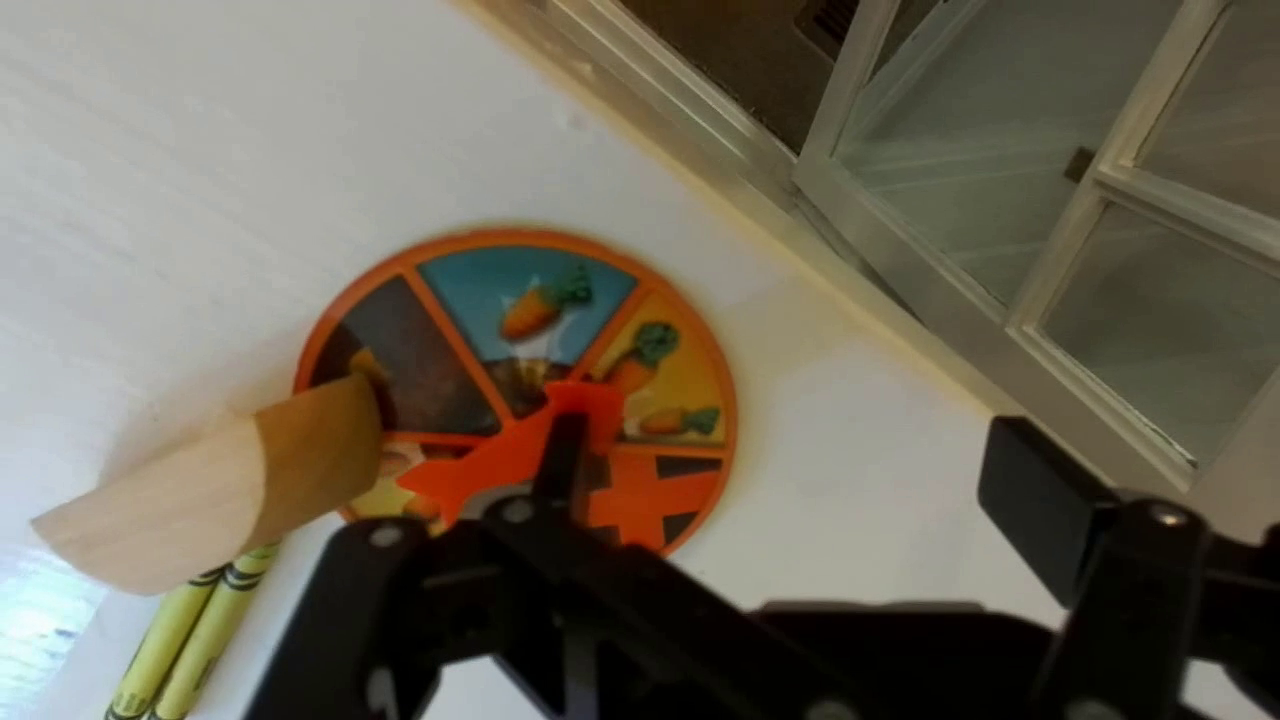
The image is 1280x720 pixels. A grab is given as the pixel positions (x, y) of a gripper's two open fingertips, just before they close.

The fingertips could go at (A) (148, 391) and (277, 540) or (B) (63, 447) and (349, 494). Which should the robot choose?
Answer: A

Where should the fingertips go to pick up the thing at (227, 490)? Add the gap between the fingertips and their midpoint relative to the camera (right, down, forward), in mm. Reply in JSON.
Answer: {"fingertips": [[166, 365], [288, 543]], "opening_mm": 49, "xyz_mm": [-88, 21, 156]}

